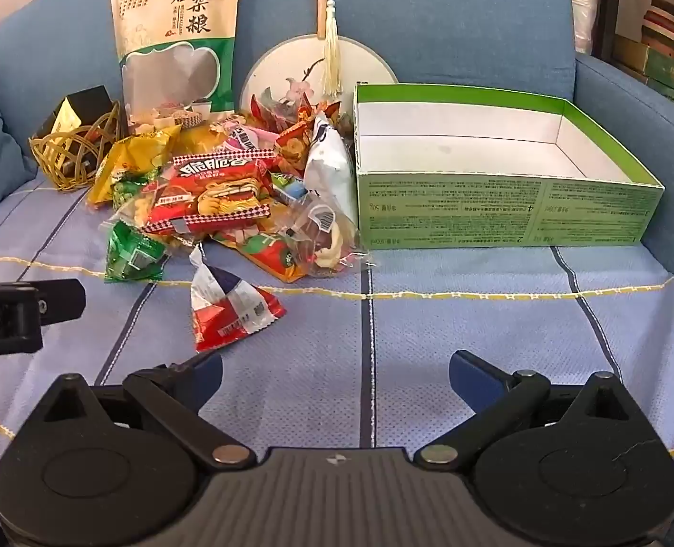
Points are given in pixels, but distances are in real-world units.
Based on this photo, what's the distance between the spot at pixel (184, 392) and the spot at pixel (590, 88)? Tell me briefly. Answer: About 49.7 cm, straight-line.
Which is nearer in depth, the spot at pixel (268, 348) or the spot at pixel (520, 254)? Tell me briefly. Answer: I'd say the spot at pixel (268, 348).
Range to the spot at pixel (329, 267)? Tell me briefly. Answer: Close to 22.9 cm.
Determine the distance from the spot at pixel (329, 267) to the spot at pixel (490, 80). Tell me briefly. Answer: 33.0 cm or so.
